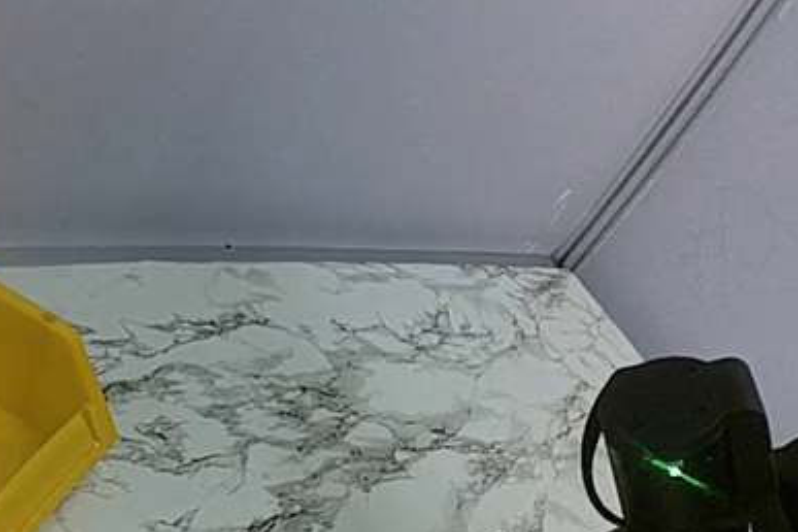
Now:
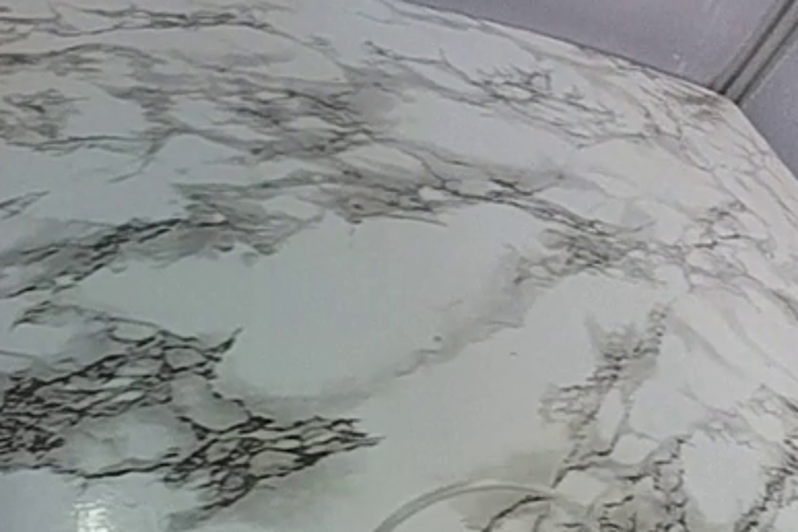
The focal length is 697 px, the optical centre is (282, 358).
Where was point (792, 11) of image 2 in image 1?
[621, 195]
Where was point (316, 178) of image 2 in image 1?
[338, 462]
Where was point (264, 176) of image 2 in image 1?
[311, 468]
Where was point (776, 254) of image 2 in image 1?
hidden
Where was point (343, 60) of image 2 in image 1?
[323, 345]
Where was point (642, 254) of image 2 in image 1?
[525, 459]
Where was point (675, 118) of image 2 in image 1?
[533, 316]
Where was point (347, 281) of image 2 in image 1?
out of view
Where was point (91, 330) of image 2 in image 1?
out of view
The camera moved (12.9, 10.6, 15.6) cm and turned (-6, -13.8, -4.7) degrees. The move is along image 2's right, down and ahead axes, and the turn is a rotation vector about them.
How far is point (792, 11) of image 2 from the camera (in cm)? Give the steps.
In image 1: (621, 195)
Lens distortion: too large to triangulate
Depth by eye: about 52.0 cm
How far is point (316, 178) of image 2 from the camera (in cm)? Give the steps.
In image 1: (338, 462)
Lens distortion: small
Corrected for the turn = (338, 462) rotated by (6, 13.8, 4.7) degrees = (506, 403)
Disparity in y = 403 - 178 = 225 px
Pixels from centre = 403 - 358 = 45 px
Depth = (focal length * move down - pixels from centre * move ahead) / disparity = (697 * 10.6 - 45 * 15.6) / 225 = (7388.2 - 702) / 225 = 6686.2 / 225 = 29.7 cm
